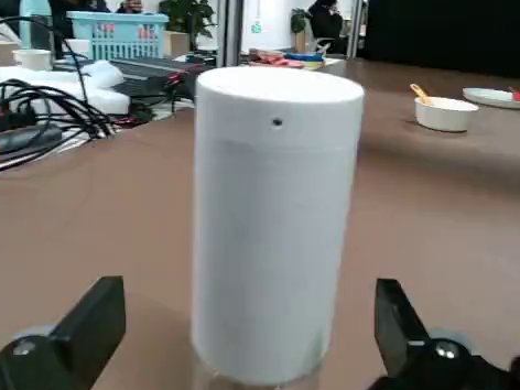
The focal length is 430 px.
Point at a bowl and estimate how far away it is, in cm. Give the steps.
Pixel: (447, 114)
Edge pixels: (415, 111), (471, 117)
Span in the image = √((471 - 415)² + (117 - 111)²) = 56 px
Actual span ≈ 10.3 cm
Distance from the camera = focal length · actual span / span in the image = 430 · 10.3 / 56 = 79.1 cm
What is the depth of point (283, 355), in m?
0.157
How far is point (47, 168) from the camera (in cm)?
51.6
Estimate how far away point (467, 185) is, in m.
0.555
